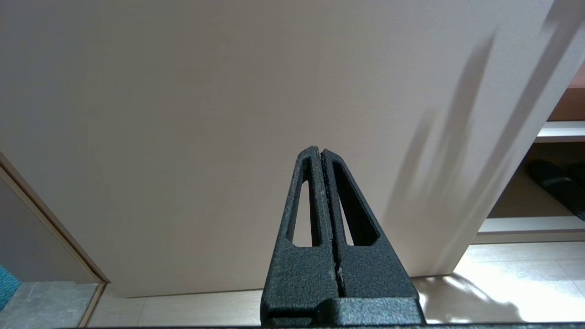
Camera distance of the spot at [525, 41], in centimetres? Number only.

42.1

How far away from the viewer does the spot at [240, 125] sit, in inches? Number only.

18.8

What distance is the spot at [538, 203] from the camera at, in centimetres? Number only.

95.7

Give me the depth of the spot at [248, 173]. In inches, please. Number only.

21.5

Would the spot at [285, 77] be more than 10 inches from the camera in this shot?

yes

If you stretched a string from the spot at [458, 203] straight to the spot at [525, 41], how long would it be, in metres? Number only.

0.339

